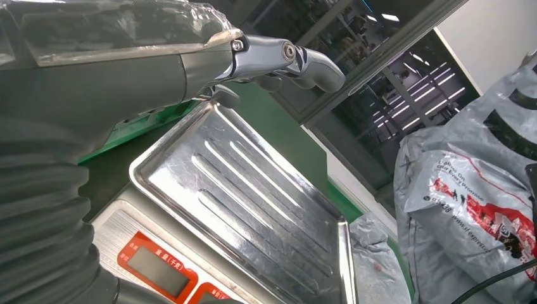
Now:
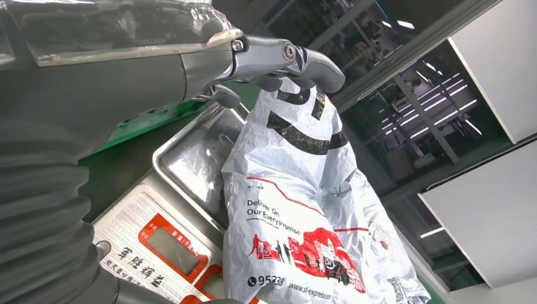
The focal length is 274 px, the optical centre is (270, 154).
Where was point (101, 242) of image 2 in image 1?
hidden
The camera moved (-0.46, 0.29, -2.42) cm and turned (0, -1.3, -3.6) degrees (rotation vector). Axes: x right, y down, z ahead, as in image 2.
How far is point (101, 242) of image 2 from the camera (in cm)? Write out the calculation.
In image 1: hidden, so can't triangulate
Estimated depth ≈ 23.1 cm
